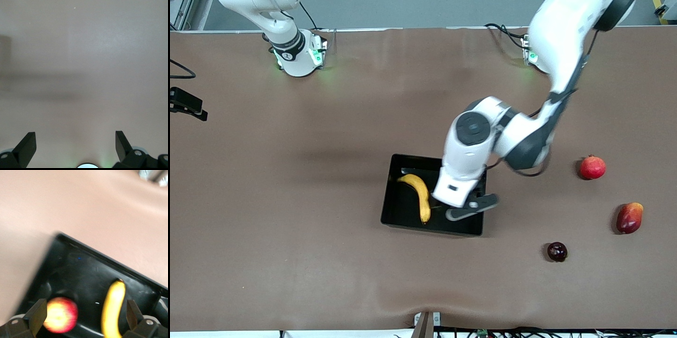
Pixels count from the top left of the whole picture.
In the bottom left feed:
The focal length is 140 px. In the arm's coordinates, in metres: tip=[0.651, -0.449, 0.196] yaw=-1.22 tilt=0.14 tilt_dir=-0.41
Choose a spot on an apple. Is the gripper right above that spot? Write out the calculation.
Apple: at (61, 314)
Spot straight below the gripper: (84, 280)
Offset right in the picture ≈ -0.051 m
Offset up in the picture ≈ -0.063 m
Picture right, in the arm's axes = (cos(yaw), sin(yaw)) = (cos(-1.22), sin(-1.22)) = (0.344, -0.939)
Picture up, in the arm's axes = (-sin(yaw), cos(yaw)) = (0.939, 0.344)
Move = offset right * picture right + offset up * picture up = -0.051 * (0.344, -0.939) + (-0.063) * (0.939, 0.344) = (-0.077, 0.026) m
New position = tip + move = (0.651, -0.449) + (-0.077, 0.026) = (0.574, -0.423) m
Length of the move = sqrt((-0.077)^2 + 0.026^2) = 0.081 m
Lined up (within 0.02 m)? 0.081 >= 0.02, so no
